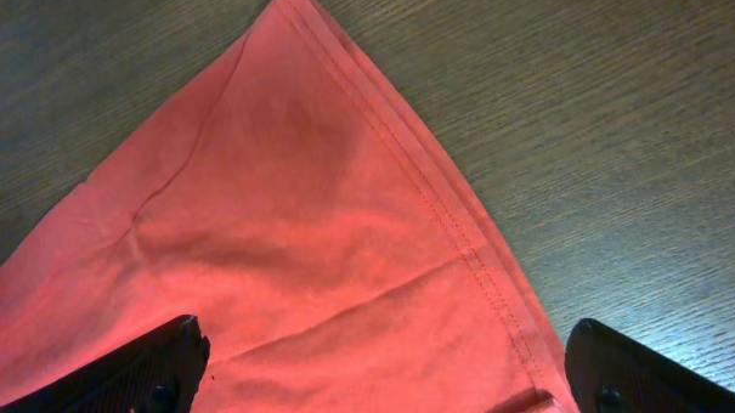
how far left-right is the fabric at (280,216) relative to the hand
I need it in m. 0.057 meters to the left
What depth would a depth sensor at the camera report for the fabric at (280,216) (m)? about 0.211 meters
